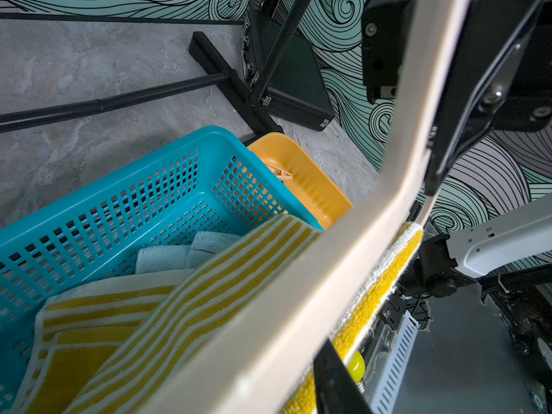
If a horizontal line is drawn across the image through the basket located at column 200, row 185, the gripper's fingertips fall below it.
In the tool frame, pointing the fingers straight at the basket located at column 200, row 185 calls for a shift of 12.0 centimetres left and 5.9 centimetres down.
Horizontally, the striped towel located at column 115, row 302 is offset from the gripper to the left.
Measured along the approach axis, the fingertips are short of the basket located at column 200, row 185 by 29.4 centimetres.
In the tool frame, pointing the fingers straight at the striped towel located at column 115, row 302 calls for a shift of 17.8 centimetres left and 12.2 centimetres down.
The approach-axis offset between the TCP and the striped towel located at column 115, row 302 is 12.9 centimetres.
